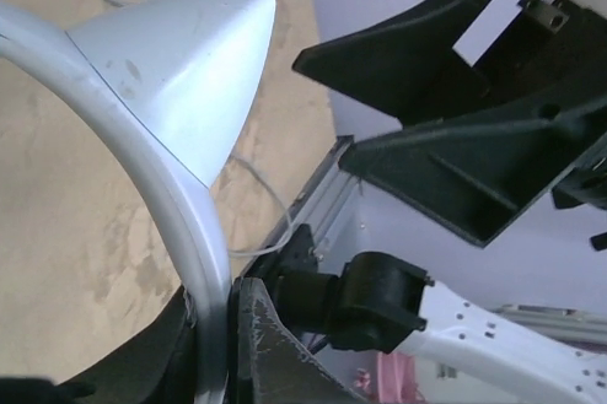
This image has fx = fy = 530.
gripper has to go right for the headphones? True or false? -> false
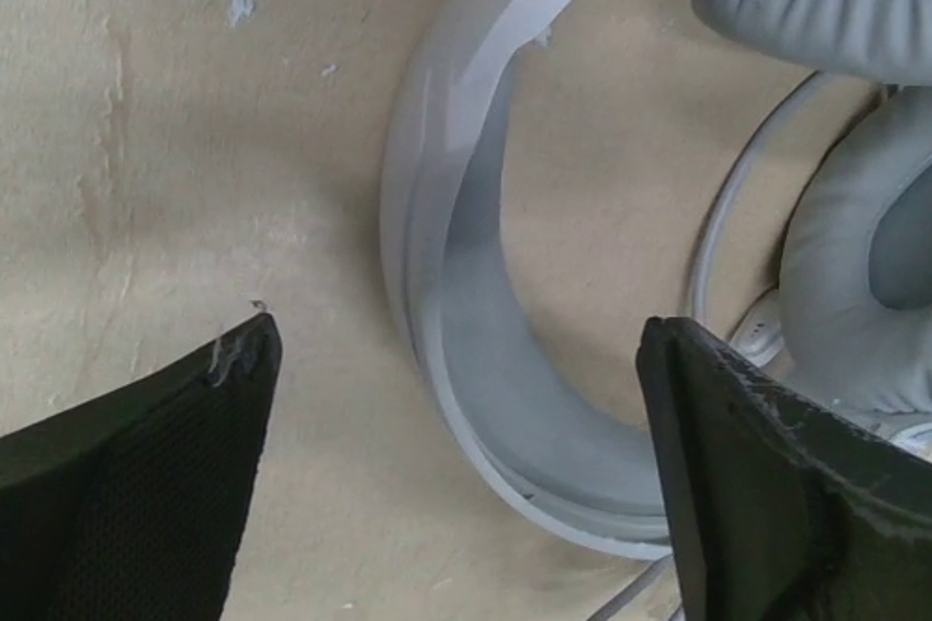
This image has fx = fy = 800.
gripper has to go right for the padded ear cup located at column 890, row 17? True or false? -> true
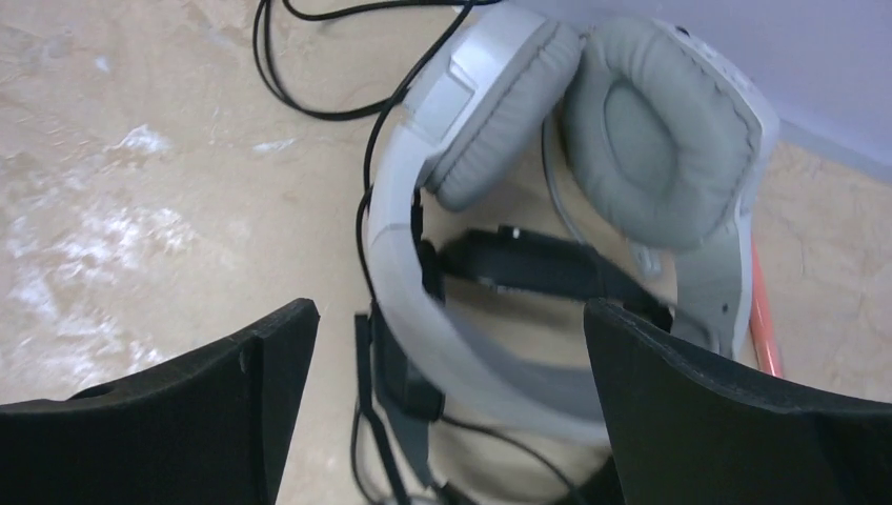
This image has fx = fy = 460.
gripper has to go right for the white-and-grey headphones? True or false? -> true
